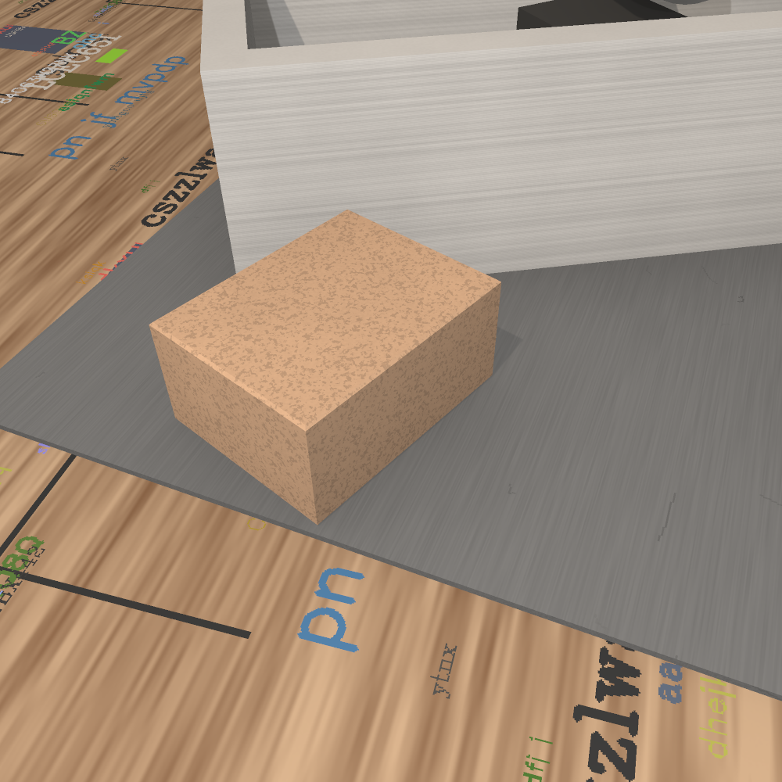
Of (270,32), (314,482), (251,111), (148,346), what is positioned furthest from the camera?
(270,32)

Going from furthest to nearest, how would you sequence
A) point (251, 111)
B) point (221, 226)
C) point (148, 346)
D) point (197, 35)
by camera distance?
point (197, 35)
point (221, 226)
point (148, 346)
point (251, 111)

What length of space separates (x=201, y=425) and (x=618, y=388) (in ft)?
0.39

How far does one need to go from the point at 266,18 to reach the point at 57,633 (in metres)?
0.31

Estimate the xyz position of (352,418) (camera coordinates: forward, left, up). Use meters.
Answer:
(0.186, 0.009, -0.006)

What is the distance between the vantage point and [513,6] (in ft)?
1.30

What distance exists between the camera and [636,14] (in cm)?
30.3

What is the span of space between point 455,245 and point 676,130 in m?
0.08

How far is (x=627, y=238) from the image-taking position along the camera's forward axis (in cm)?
27.1

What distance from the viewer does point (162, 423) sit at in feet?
0.73

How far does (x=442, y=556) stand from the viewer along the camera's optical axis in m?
0.19

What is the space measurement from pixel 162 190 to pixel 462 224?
13.3 centimetres

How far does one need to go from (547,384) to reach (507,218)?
0.197ft

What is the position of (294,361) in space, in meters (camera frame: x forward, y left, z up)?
(0.189, 0.023, 0.007)

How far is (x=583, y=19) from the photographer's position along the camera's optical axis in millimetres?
300

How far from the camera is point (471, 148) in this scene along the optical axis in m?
0.24

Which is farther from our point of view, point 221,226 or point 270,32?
point 270,32

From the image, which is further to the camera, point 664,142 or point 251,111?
point 664,142

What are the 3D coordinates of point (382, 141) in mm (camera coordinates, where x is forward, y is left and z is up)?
(234, 3, 72)

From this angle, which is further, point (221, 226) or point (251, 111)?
point (221, 226)

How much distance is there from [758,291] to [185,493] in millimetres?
191

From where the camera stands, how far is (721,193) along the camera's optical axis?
26.5cm

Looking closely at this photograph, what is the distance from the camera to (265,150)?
23.0 centimetres
